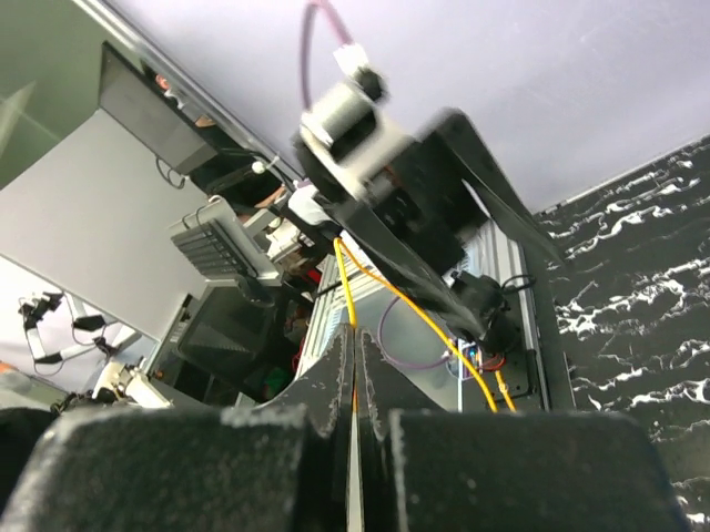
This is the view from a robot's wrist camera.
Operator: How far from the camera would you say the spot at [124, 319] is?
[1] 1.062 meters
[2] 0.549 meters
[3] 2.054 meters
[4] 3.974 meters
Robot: 3
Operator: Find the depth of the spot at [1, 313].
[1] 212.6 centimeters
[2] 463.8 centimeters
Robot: 1
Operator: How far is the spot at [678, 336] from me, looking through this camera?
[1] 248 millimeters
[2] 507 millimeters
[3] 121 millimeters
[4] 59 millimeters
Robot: 2
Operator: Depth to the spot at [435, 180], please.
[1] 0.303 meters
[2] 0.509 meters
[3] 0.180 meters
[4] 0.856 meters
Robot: 1
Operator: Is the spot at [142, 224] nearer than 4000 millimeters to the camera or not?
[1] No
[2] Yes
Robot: 2
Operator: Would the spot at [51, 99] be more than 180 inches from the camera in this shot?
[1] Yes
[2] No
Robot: 2
